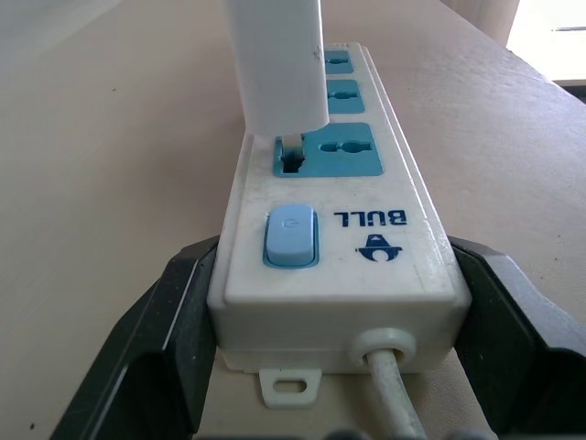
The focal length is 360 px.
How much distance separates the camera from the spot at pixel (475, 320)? About 76 mm
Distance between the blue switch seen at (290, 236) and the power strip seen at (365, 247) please About 18 mm
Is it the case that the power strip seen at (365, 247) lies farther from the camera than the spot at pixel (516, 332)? Yes
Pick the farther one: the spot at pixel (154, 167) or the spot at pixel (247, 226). The spot at pixel (154, 167)
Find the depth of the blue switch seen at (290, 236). About 85 mm
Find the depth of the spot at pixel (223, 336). About 84 mm
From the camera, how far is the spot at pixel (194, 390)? About 70 mm
